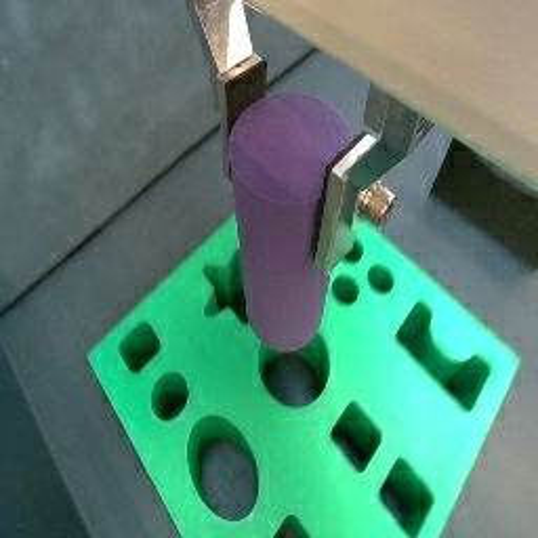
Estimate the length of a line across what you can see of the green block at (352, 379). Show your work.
Actual size ~ 29.7 cm
Opposite edges: (99, 379), (511, 379)
Size in the image = 511 - 99 = 412 px
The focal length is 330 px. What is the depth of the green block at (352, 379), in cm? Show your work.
Distance from the camera = focal length * actual size / size in the image = 330 * 29.7 / 412 = 23.8 cm
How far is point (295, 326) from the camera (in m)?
0.174
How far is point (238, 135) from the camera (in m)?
0.128
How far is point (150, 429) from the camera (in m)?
0.222
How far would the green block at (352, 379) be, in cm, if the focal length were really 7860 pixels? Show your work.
Distance from the camera = focal length * actual size / size in the image = 7860 * 29.7 / 412 = 566.6 cm
